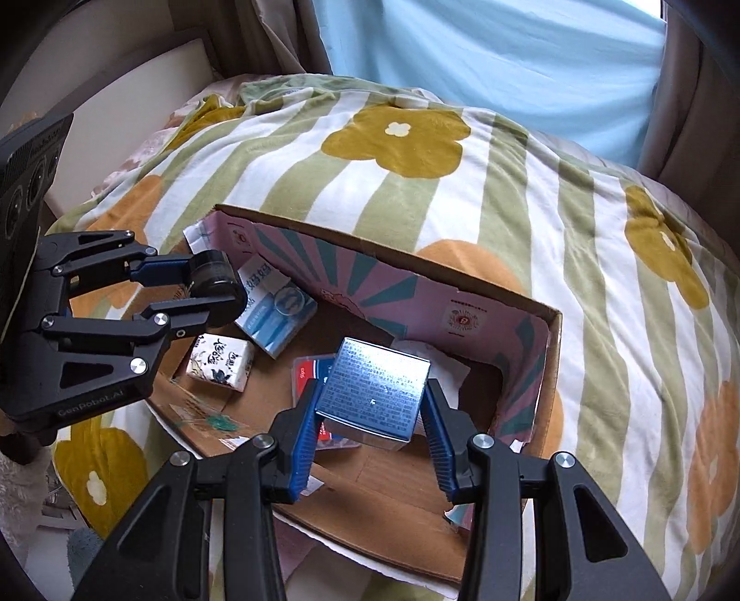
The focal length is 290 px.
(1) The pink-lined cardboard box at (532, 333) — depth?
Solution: From the viewpoint of this photo, the pink-lined cardboard box at (532, 333) is 17.1 centimeters away.
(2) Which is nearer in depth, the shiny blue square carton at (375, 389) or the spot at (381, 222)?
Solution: Of the shiny blue square carton at (375, 389) and the spot at (381, 222), the lower depth value goes to the shiny blue square carton at (375, 389).
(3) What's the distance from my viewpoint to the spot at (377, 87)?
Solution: Relative to the camera, the spot at (377, 87) sits at a depth of 51.3 centimeters.
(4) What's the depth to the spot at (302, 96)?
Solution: The z-distance from the camera to the spot at (302, 96) is 48.7 centimeters.
